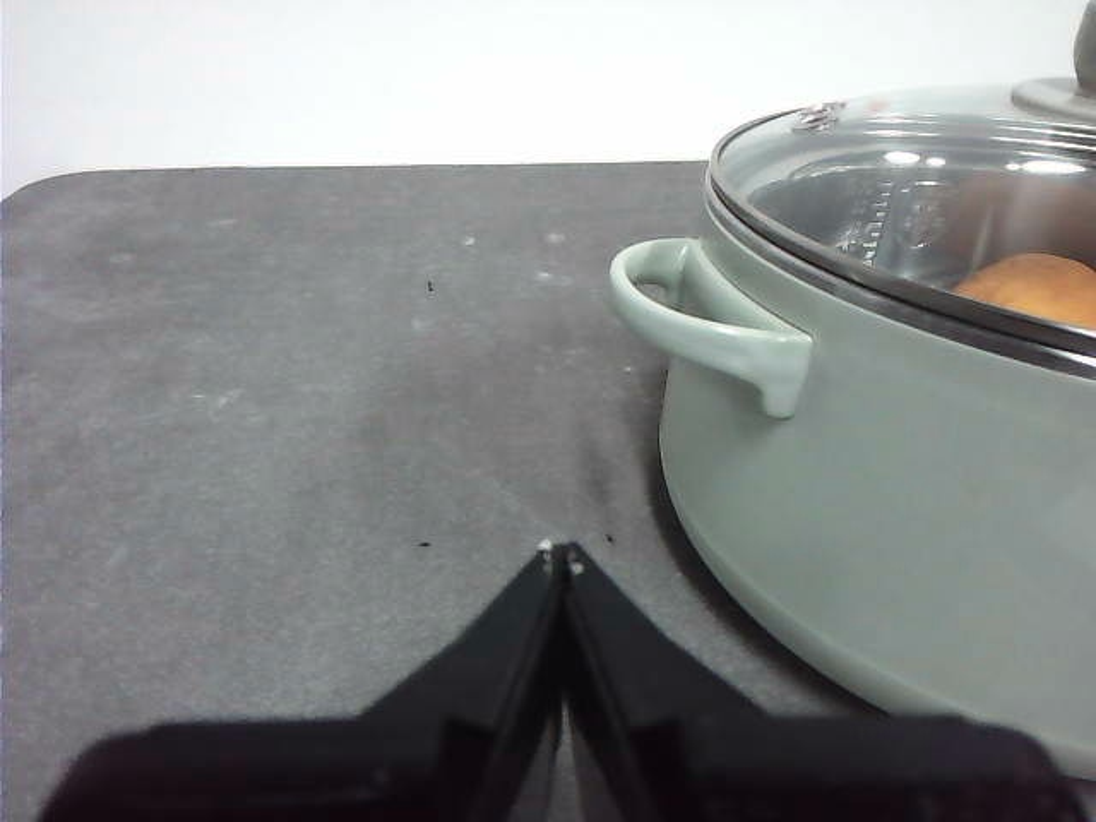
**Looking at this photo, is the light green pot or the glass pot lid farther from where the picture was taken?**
glass pot lid

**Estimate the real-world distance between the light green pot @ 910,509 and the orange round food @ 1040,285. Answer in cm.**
16.6

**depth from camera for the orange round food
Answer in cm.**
29.9

